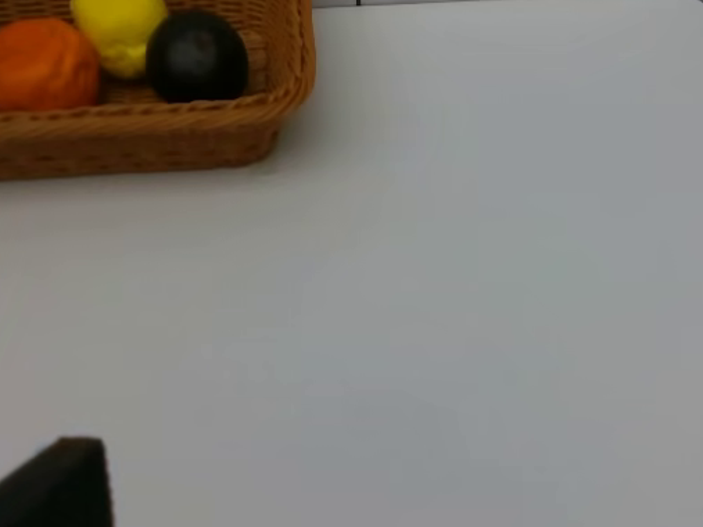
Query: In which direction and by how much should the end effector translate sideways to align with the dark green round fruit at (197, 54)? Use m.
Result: left 0.119
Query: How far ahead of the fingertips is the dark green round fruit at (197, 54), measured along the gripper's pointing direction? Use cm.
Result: 42.3
